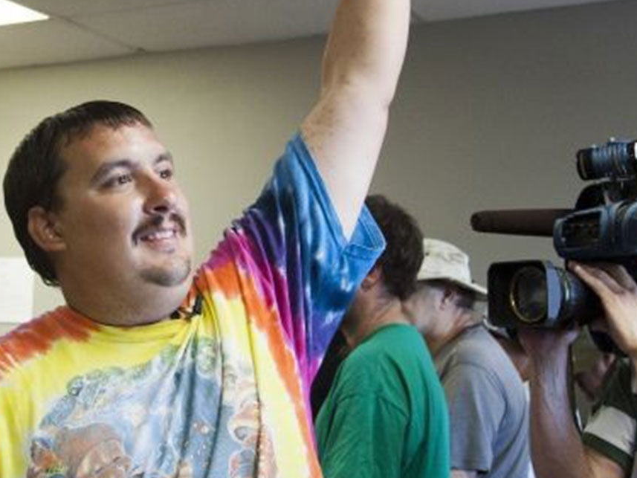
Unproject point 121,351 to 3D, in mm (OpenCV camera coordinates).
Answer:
(-195, 112, 1144)

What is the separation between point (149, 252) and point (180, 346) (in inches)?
4.0

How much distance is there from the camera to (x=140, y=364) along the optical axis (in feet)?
3.73

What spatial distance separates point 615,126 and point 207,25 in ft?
5.02

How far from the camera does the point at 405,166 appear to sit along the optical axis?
4452mm

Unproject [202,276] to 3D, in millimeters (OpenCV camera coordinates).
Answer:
(-124, 40, 1245)

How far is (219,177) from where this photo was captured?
4780mm

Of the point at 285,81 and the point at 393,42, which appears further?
the point at 285,81

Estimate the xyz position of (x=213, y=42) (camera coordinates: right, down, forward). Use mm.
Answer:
(-426, -801, 4714)

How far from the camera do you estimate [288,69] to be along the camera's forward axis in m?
4.66

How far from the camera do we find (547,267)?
61.1 inches

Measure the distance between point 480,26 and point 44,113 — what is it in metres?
1.89

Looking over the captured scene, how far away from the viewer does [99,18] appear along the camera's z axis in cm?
432

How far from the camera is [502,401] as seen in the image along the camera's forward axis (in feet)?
7.80

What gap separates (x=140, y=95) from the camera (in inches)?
194

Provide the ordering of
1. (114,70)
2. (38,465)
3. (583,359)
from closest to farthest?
(38,465)
(583,359)
(114,70)

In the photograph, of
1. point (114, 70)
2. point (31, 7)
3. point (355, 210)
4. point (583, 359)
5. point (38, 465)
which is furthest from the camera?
point (114, 70)

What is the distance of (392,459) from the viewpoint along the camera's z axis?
1979 mm

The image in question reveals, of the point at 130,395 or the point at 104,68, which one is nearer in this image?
the point at 130,395

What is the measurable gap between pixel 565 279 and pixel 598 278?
41mm

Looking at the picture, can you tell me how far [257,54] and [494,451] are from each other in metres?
2.68

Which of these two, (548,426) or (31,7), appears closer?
(548,426)

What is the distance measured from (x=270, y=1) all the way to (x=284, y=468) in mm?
3198
